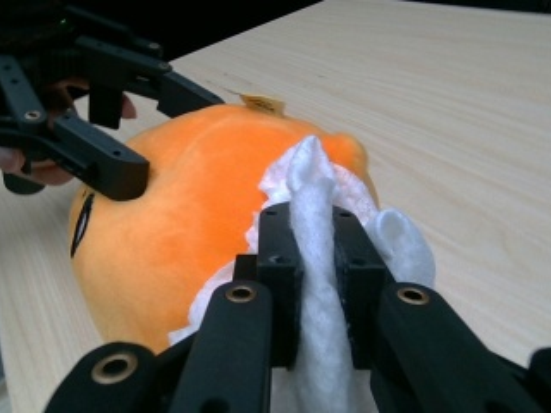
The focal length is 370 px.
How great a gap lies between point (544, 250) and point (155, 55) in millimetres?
236

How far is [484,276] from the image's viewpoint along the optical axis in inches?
7.50

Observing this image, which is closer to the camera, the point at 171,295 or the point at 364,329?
the point at 364,329

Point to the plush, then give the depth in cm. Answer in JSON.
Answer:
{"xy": [178, 215], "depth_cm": 11.5}

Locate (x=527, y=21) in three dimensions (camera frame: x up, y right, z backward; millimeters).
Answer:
(209, 285, -428)

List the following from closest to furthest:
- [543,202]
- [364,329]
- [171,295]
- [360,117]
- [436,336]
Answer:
[436,336]
[364,329]
[171,295]
[543,202]
[360,117]

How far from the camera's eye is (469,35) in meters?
0.425

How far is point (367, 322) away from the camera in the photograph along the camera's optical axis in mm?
78

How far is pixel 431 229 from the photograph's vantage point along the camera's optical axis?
21.9 cm

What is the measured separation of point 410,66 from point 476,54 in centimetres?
6.6

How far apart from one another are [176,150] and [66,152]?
4.2 centimetres

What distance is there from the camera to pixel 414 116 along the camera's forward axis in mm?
313

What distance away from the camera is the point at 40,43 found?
174 millimetres

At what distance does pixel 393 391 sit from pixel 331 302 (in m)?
0.021

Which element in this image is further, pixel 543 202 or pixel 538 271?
pixel 543 202

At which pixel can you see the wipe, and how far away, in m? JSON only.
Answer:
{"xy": [314, 250], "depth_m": 0.087}

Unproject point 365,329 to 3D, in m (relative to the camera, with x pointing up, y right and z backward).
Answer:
(-0.026, 0.019, -0.079)

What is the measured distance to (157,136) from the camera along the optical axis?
164 mm

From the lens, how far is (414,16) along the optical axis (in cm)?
50.1
